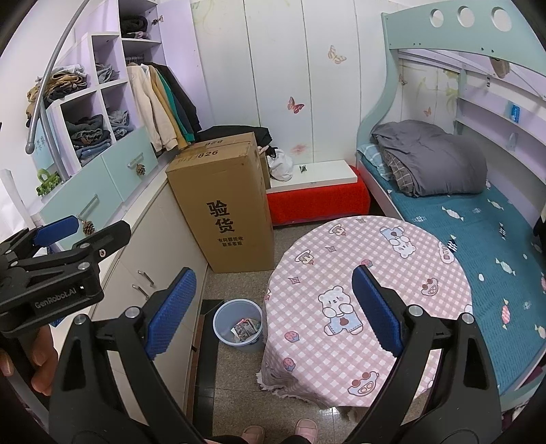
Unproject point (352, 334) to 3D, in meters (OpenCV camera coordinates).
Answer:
(0.165, 0.264, 0.369)

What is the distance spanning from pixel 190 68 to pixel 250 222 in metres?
1.14

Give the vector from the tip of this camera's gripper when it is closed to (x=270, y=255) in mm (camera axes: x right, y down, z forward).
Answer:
(-25, 251, 1181)

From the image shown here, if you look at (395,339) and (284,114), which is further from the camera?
(284,114)

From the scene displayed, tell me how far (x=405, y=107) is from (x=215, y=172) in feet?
5.18

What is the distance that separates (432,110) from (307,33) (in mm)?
1258

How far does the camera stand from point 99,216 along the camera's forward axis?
58.9cm

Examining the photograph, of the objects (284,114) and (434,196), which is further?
(284,114)

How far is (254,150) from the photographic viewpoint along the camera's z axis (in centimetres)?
106.2

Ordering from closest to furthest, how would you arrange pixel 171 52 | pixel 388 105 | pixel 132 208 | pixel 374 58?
pixel 132 208
pixel 171 52
pixel 374 58
pixel 388 105

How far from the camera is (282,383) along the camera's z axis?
1.463 feet

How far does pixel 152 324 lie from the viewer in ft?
0.21

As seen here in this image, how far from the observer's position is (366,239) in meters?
0.58

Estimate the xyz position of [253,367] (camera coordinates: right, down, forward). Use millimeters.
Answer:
(-110, 815, 865)

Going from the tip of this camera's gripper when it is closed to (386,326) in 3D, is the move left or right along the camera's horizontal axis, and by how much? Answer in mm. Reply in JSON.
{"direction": "right", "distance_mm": 46}

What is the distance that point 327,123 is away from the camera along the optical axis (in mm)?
1484

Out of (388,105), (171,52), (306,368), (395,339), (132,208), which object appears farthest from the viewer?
(388,105)

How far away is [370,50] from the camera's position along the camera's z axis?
1.10 meters

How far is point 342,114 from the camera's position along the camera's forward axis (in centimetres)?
143.8

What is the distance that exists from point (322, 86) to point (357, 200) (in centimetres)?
88.2

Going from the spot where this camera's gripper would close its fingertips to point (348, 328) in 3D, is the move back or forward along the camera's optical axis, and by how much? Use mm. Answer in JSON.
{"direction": "forward", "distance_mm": 254}

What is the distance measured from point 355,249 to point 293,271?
183 mm

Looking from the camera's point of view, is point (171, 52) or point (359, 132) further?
point (359, 132)

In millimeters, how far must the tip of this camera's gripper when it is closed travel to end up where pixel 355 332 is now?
372

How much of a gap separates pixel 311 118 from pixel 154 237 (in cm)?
131.4

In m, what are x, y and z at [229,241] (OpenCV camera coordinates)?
(-0.264, 0.182, 1.217)

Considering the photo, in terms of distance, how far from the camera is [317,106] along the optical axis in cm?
140.4
